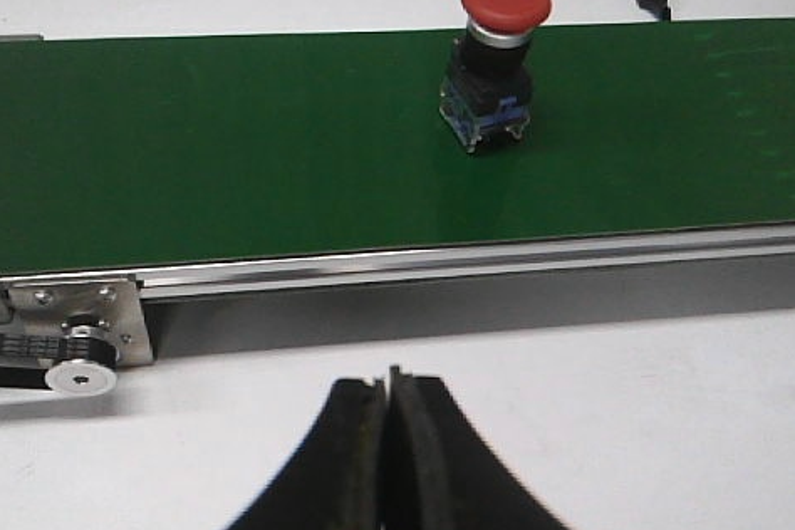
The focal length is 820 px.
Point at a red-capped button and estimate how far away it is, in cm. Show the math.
Pixel: (507, 2)
Endpoints: (462, 2), (550, 2)
Apparent size = 550 - 462 = 88 px
Real size ~ 3.6 cm
Distance from the camera = focal length * real size / apparent size = 820 * 3.6 / 88 = 33.5 cm
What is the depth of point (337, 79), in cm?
41.6
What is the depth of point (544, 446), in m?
0.374
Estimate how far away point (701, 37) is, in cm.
45.4
